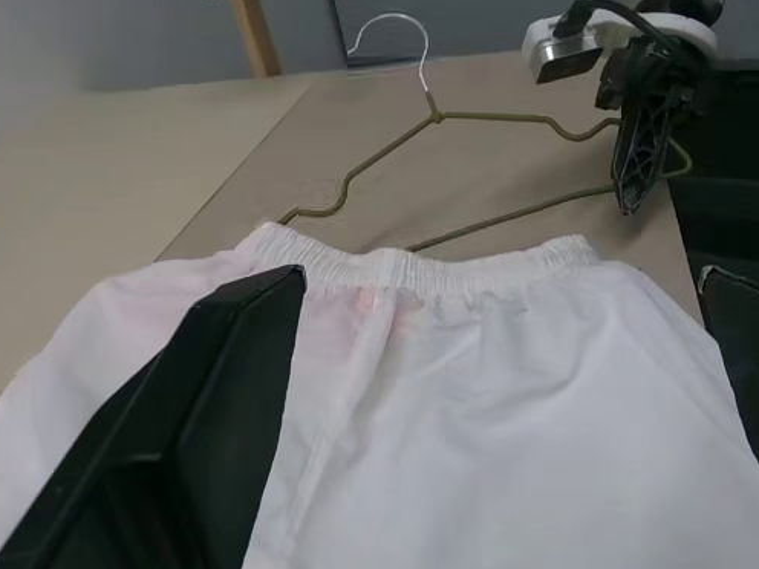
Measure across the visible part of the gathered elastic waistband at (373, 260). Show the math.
True size ≈ 20.4 cm
Edges: (248, 255), (564, 268)
Apparent size = √((564 - 248)² + (268 - 255)²) = 316 px
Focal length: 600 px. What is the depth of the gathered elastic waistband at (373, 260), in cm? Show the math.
Depth = focal length · true size / apparent size = 600 · 20.4 / 316 = 38.7 cm
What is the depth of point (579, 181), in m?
0.455
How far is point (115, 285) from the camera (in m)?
0.365
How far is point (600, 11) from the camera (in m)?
0.371
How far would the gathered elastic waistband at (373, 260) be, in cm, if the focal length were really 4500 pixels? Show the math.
Depth = focal length · true size / apparent size = 4500 · 20.4 / 316 = 290.5 cm
